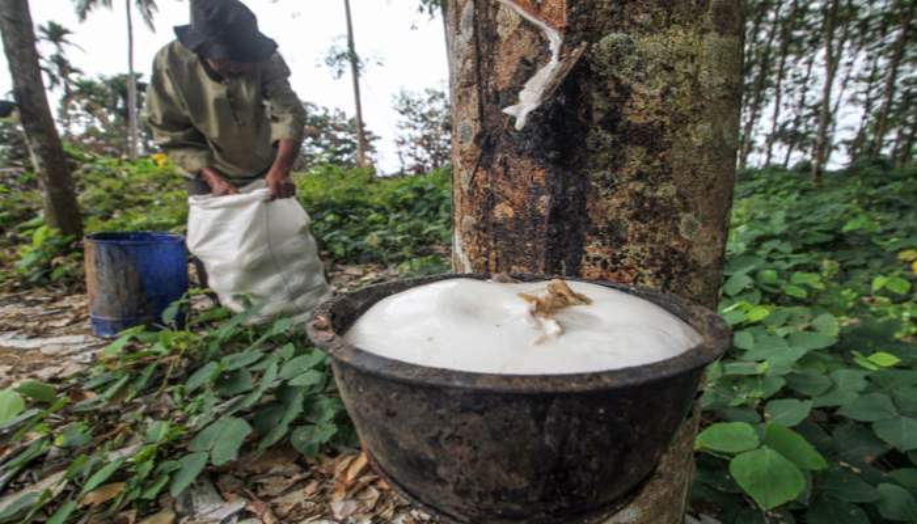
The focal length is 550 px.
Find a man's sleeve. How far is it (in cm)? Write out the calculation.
Location: (174, 125)
Edges: (153, 64), (198, 177)
Span in the image = sqrt((198 - 153)**2 + (177 - 64)**2) = 122 px
Actual span ~ 43.3 cm
Depth = focal length * actual span / span in the image = 550 * 43.3 / 122 = 195.2 cm
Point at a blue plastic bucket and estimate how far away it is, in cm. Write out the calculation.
Location: (134, 279)
Edges: (92, 321), (180, 235)
Span in the image = sqrt((180 - 92)**2 + (321 - 235)**2) = 123 px
Actual span ~ 45.0 cm
Depth = focal length * actual span / span in the image = 550 * 45.0 / 123 = 201.2 cm
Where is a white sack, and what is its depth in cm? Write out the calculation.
Location: (250, 252)
Edges: (190, 197), (317, 304)
Span in the image = sqrt((317 - 190)**2 + (304 - 197)**2) = 166 px
Actual span ~ 58.3 cm
Depth = focal length * actual span / span in the image = 550 * 58.3 / 166 = 193.2 cm
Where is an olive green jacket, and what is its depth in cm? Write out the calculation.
Location: (220, 114)
Edges: (147, 98), (303, 131)
Span in the image = sqrt((303 - 147)**2 + (131 - 98)**2) = 159 px
Actual span ~ 58.0 cm
Depth = focal length * actual span / span in the image = 550 * 58.0 / 159 = 200.6 cm
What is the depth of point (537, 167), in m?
1.049
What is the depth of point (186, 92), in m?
1.916
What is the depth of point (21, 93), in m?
2.517
